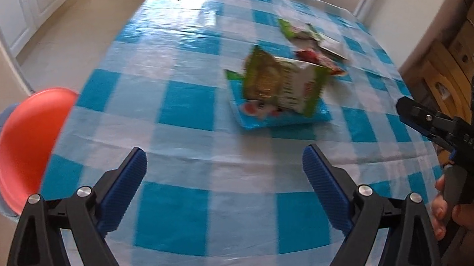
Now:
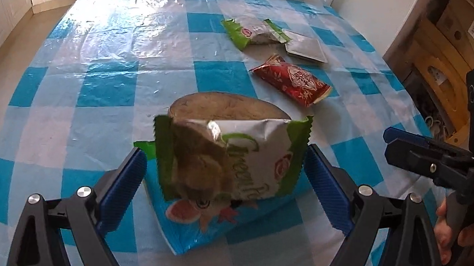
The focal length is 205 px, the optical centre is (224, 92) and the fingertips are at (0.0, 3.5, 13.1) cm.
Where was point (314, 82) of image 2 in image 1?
[334, 66]
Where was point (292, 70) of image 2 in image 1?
[321, 56]
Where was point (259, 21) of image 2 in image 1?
[303, 23]
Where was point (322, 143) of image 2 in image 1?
[335, 103]
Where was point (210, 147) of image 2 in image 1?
[275, 64]
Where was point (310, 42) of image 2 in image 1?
[338, 44]
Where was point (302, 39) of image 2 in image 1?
[332, 41]
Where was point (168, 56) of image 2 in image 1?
[240, 33]
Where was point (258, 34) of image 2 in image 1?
[302, 31]
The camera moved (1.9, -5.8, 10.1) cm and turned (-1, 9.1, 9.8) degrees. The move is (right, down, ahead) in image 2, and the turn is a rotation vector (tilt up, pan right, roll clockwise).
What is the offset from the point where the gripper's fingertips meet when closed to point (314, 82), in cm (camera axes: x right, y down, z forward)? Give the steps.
Same point in image 1: (334, 66)
Lens distortion: too large to triangulate
Estimated depth ≈ 19.8 cm
Right of the camera ≈ 9.3 cm
Down from the camera ≈ -1.0 cm
Offset = (right, down, depth) − fingertips = (9.3, -1.0, 19.8) − (0.0, 3.5, 13.1) = (9.3, -4.5, 6.7) cm
Would closing now pinch that exact spot? no
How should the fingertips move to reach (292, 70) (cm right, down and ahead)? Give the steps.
Same point in image 1: (321, 56)
Lens distortion: too large to triangulate
Estimated depth ≈ 20.0 cm
Right of the camera ≈ 6.9 cm
Down from the camera ≈ -2.2 cm
Offset = (right, down, depth) − fingertips = (6.9, -2.2, 20.0) − (0.0, 3.5, 13.1) = (6.9, -5.7, 6.9) cm
Would closing now pinch that exact spot? no
